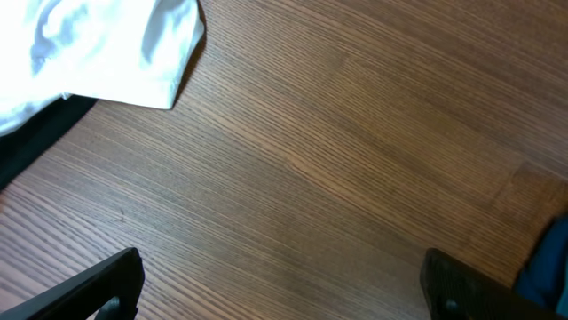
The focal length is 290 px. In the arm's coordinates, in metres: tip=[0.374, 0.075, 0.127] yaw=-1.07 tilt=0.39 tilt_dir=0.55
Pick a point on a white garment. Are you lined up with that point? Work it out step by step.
White garment: pixel (103, 49)
Where the gripper would land: (286, 191)
Error right in the picture ~ -0.127 m
Error up in the picture ~ 0.103 m
Picture right, in the arm's axes = (cos(yaw), sin(yaw)) = (cos(-1.07), sin(-1.07)) = (0.480, -0.877)
Picture up, in the arm's axes = (-sin(yaw), cos(yaw)) = (0.877, 0.480)
Move = error right * picture right + error up * picture up = -0.127 * (0.480, -0.877) + 0.103 * (0.877, 0.480) = (0.029, 0.161) m
Target = tip + move = (0.374, 0.075) + (0.029, 0.161) = (0.403, 0.236) m
Length of the move = sqrt(0.029**2 + 0.161**2) = 0.164 m
Lined up (within 0.02 m)? 0.164 >= 0.02, so no
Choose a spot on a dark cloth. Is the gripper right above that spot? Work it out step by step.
Dark cloth: pixel (30, 140)
Where the gripper would land: (286, 191)
Error right in the picture ~ -0.202 m
Error up in the picture ~ 0.039 m
Picture right, in the arm's axes = (cos(yaw), sin(yaw)) = (cos(-1.07), sin(-1.07)) = (0.480, -0.877)
Picture up, in the arm's axes = (-sin(yaw), cos(yaw)) = (0.877, 0.480)
Move = error right * picture right + error up * picture up = -0.202 * (0.480, -0.877) + 0.039 * (0.877, 0.480) = (-0.063, 0.196) m
Target = tip + move = (0.374, 0.075) + (-0.063, 0.196) = (0.311, 0.271) m
Length of the move = sqrt((-0.063)**2 + 0.196**2) = 0.206 m
Lined up (within 0.02 m)? 0.206 >= 0.02, so no
